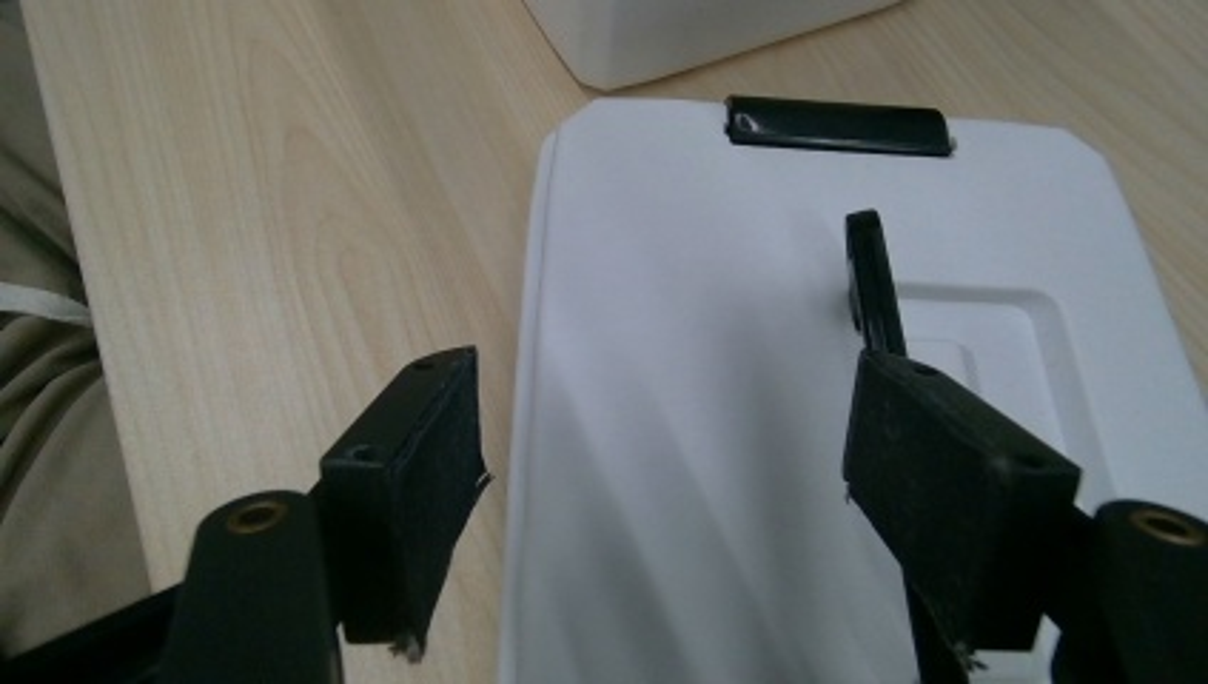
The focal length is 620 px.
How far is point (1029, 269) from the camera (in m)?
0.172
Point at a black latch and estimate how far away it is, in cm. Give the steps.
Pixel: (836, 126)
Edges: (726, 119), (951, 134)
Size in the image = sqrt((951 - 726)^2 + (134 - 119)^2) = 225 px
Real size: about 6.9 cm
Distance from the camera = focal length * real size / size in the image = 620 * 6.9 / 225 = 19.0 cm
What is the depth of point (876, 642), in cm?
13.5
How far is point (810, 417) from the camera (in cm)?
15.3
